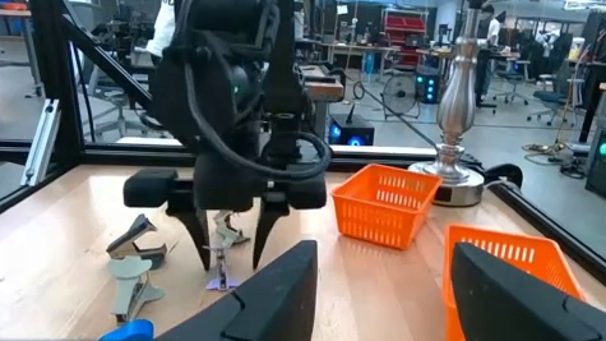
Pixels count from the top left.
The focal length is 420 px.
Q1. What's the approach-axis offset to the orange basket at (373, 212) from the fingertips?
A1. Something like 355 millimeters.

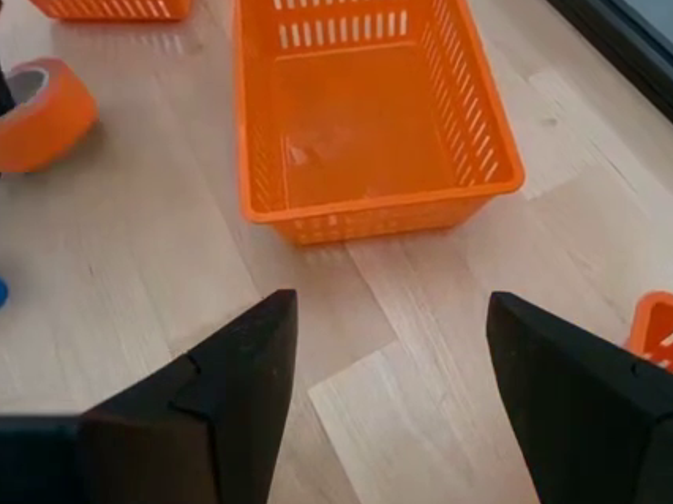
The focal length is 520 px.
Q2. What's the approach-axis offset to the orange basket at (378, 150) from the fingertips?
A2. Something like 178 millimeters.

